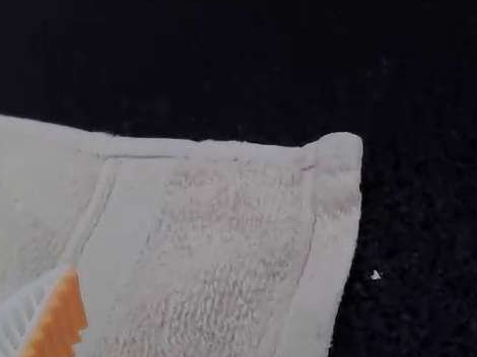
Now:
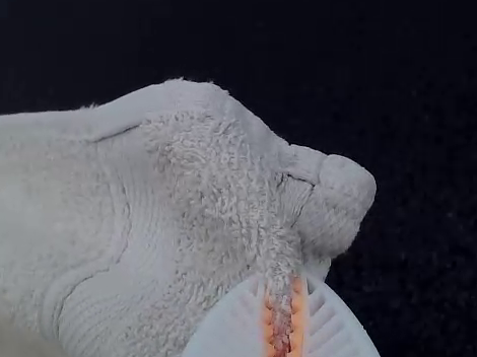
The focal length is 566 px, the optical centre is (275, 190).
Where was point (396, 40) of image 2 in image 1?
[225, 63]
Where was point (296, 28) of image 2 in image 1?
[113, 51]
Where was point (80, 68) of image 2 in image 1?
out of view
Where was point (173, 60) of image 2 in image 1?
out of view
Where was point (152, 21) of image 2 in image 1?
out of view
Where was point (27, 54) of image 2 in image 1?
out of view
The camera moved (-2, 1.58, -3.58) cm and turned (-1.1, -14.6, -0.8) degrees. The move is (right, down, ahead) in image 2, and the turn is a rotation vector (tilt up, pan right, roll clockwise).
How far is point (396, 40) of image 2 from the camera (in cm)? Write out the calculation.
In image 1: (225, 63)
Lens distortion: too large to triangulate
Depth: about 24.0 cm
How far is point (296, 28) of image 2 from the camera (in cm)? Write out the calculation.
In image 1: (113, 51)
Lens distortion: too large to triangulate
Depth: about 26.8 cm
